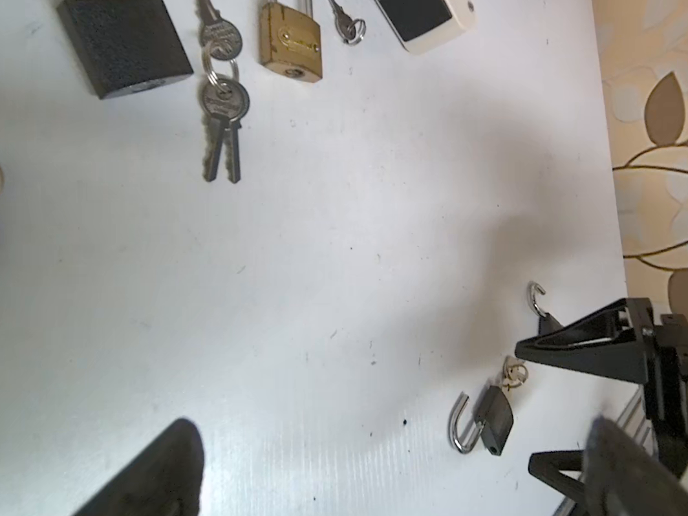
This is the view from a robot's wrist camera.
Nearer to the end effector: the small brass padlock at (288, 26) or the dark padlock at (123, 34)?
Options: the small brass padlock | the dark padlock

the dark padlock

